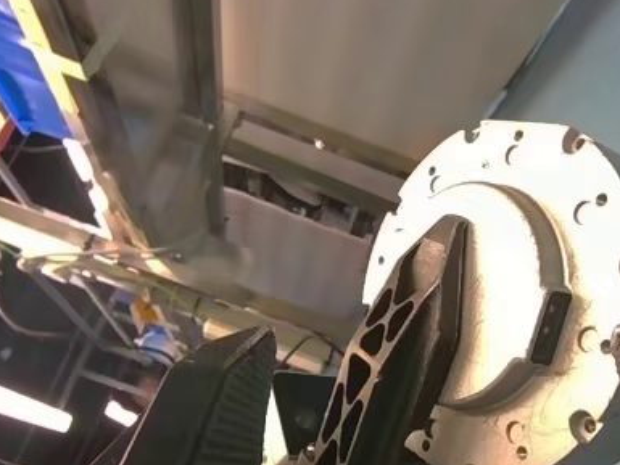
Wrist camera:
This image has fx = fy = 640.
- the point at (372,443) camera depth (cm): 13.1
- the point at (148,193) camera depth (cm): 84.0
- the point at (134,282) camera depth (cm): 95.9
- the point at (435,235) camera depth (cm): 13.5
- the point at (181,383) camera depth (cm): 7.9
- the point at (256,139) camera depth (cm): 102.7
